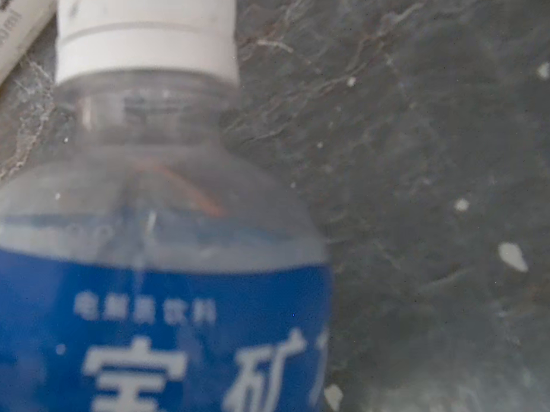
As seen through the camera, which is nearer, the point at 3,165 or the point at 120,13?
the point at 120,13

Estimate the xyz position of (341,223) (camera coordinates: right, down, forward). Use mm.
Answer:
(14, 4, 108)

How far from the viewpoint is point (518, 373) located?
11.1 centimetres

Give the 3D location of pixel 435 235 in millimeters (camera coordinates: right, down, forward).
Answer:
(35, 6, 108)

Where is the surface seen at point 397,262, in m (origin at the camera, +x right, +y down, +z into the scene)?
(0.027, 0.013, 0.109)

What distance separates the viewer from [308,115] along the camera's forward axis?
0.347ft

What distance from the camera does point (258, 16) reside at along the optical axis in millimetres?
104

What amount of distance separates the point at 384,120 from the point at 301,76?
0.86 inches

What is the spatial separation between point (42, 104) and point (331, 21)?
0.263ft

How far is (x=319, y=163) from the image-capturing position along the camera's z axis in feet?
0.35

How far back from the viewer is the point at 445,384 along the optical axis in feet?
0.36

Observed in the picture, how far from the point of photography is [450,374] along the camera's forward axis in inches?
4.36

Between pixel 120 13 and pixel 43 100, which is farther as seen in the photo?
pixel 43 100

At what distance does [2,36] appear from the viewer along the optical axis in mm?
70

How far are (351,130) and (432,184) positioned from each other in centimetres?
2.1

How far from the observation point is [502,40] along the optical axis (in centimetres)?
10.6

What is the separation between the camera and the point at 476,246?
0.11 m

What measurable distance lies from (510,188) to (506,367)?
38 mm

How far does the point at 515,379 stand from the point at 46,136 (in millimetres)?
130
